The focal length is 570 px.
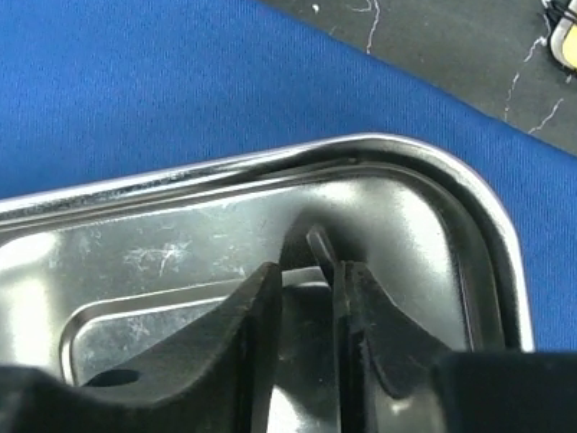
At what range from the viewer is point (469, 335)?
147 mm

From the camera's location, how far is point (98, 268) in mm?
163

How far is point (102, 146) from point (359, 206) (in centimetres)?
7.4

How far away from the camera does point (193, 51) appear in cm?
15.5

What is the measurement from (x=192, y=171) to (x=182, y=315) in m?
0.05

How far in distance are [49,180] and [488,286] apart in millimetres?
124

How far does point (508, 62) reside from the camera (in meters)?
0.15

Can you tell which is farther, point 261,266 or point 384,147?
point 261,266

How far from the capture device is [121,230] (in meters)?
0.16

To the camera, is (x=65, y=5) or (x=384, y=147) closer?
(x=384, y=147)

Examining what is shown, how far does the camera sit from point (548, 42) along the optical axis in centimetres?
14.6

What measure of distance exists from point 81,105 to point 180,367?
0.11 metres

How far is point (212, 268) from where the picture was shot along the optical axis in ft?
0.52

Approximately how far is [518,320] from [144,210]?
10.0 centimetres

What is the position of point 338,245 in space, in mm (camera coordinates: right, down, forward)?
(14, 8, 151)

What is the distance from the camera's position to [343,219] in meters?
0.15

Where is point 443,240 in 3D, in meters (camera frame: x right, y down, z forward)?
(0.041, 0.006, 0.145)

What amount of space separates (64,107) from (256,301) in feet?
0.28

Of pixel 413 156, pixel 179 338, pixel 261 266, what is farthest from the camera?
pixel 261 266

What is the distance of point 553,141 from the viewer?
0.487 ft

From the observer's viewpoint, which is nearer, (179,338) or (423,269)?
(179,338)

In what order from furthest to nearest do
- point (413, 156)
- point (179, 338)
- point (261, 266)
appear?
point (261, 266) → point (413, 156) → point (179, 338)

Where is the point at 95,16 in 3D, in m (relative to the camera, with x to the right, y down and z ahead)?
(-0.053, -0.055, 0.159)
